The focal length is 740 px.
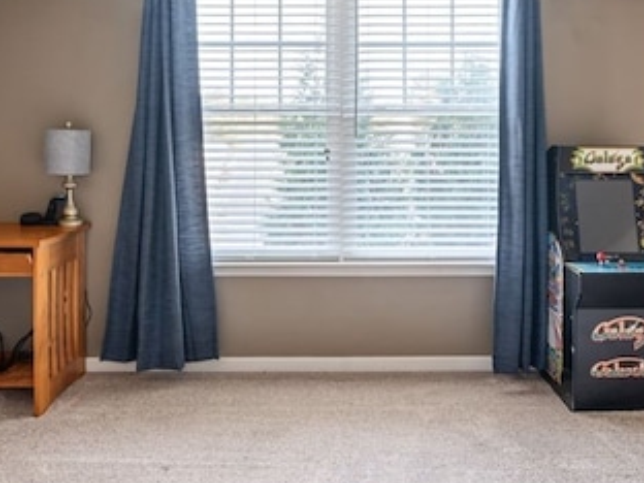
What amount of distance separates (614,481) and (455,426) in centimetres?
72

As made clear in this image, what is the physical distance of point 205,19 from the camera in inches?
152

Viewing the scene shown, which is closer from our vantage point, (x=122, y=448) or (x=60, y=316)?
(x=122, y=448)

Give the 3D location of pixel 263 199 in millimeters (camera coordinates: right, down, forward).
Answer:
(-311, -234, 3971)

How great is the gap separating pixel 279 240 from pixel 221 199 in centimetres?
38

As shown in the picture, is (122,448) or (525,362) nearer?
(122,448)

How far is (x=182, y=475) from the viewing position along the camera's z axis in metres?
2.91

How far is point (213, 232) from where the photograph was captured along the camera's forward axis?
13.1 ft

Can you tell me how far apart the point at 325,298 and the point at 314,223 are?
0.40m

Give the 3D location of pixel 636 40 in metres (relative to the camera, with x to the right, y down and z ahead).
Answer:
(1.66, -1.06, 3.75)

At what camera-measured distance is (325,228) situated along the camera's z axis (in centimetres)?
398

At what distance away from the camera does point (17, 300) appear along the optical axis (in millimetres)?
4039

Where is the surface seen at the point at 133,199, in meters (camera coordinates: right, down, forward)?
(-0.96, -0.23, 3.83)

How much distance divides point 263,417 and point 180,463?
0.52m

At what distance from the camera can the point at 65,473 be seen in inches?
115

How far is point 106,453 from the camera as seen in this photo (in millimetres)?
3104

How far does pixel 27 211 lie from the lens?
3.98 m

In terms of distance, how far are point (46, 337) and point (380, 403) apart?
156 centimetres

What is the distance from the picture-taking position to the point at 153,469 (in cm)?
296

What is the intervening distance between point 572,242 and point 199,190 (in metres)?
1.89
